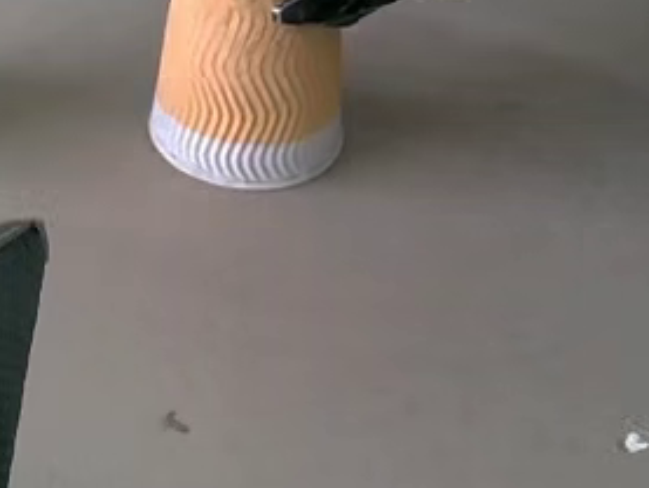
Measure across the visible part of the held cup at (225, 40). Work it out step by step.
Real size ≈ 6.0 cm
Edge pixels: (164, 38), (339, 46)
Apparent size = √((339 - 164)² + (46 - 38)²) = 175 px
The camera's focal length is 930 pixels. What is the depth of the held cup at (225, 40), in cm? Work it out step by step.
Distance = focal length · real size / apparent size = 930 · 6.0 / 175 = 31.9 cm
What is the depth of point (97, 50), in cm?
39.0
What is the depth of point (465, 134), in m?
0.363
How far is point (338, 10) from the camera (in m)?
0.293
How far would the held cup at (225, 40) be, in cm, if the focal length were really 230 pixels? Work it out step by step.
Distance = focal length · real size / apparent size = 230 · 6.0 / 175 = 7.9 cm
